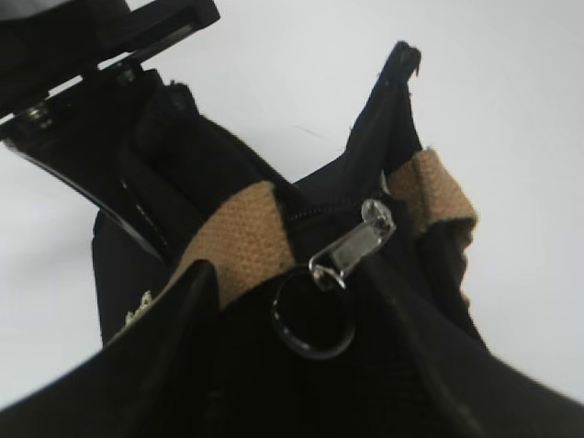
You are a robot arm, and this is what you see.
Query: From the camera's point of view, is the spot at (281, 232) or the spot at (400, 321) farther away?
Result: the spot at (281, 232)
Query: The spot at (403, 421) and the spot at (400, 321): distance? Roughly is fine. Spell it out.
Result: eighteen millimetres
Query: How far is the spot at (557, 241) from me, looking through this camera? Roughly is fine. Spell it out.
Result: three hundred seventy-two millimetres
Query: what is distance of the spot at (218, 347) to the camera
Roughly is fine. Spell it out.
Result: one hundred eighteen millimetres
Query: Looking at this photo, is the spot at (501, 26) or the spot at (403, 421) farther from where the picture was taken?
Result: the spot at (501, 26)
